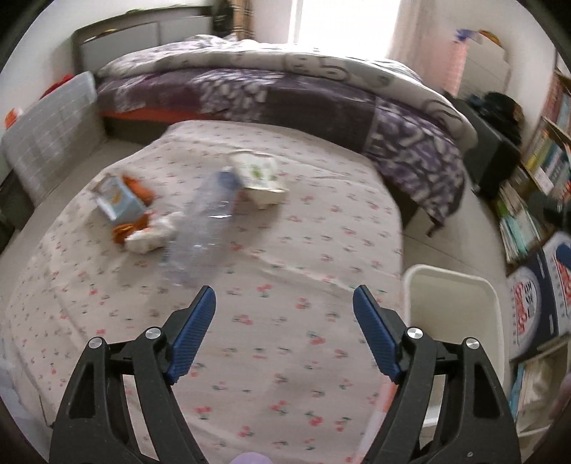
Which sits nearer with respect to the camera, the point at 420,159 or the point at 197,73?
the point at 420,159

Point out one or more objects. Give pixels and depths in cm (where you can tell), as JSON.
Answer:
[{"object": "clear plastic bottle", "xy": [203, 232]}, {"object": "white bin", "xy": [453, 282], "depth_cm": 27.3}, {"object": "grey checked cushion", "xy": [46, 143]}, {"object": "blue carton", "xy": [116, 200], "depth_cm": 26.5}, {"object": "white printed cup", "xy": [259, 178], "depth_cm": 29.9}, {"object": "cherry-print sheet", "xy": [286, 357], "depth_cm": 19.5}]

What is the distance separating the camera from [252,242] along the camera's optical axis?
10.85 inches

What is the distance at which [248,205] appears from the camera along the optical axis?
0.32 metres

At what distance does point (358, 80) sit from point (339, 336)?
61.4cm

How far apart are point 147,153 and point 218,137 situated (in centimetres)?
16.2

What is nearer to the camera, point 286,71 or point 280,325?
point 280,325

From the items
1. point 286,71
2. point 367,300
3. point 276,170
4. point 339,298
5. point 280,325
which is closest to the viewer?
point 367,300

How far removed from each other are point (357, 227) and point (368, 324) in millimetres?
224

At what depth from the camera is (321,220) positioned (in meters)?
0.31

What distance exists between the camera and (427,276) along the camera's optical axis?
274mm

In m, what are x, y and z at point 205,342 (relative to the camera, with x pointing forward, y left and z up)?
(0.197, 0.082, -0.112)

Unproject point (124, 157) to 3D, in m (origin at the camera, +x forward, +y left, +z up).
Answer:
(0.855, 0.828, 0.390)

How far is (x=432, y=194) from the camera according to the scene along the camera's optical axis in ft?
1.42

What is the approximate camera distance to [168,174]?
0.35 metres

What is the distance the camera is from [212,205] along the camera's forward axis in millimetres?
256

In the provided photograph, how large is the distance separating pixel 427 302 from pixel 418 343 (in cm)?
32.5

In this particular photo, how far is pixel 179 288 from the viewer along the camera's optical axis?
0.23 m
